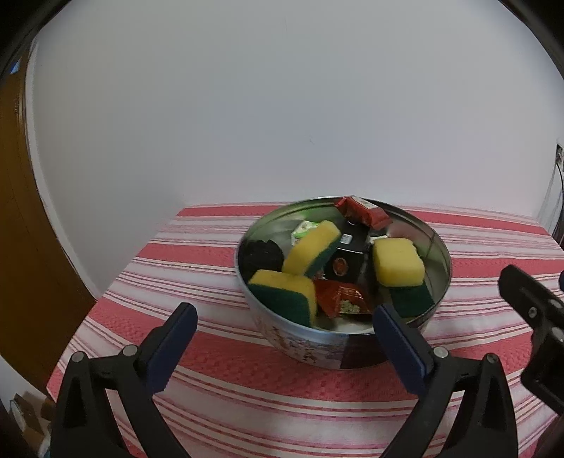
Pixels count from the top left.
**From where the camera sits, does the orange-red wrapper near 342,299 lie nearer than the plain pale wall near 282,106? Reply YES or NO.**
YES

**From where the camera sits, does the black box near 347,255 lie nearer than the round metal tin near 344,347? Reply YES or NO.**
NO

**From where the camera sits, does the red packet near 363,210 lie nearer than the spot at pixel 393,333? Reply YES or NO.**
NO

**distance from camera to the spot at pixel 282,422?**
The depth is 13.4 centimeters.

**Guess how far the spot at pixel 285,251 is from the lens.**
Somewhere near 30.6 centimeters.

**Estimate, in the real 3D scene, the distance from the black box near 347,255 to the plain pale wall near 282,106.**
That's roughly 31.3 centimeters.

